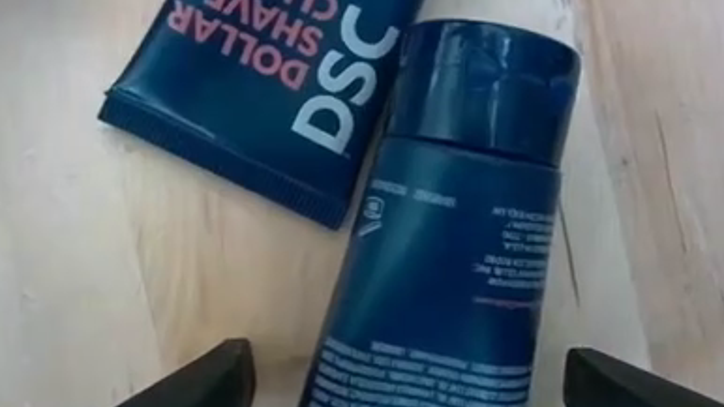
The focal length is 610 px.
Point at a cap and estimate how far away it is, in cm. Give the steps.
Location: (488, 74)
Edge pixels: (401, 72), (572, 103)
Apparent size = √((572 − 401)² + (103 − 72)²) = 174 px
Real size ≈ 2.6 cm
Distance from the camera = focal length × real size / apparent size = 610 × 2.6 / 174 = 9.1 cm
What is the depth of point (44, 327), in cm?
9.8
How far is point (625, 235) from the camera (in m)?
0.11
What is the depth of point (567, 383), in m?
0.11
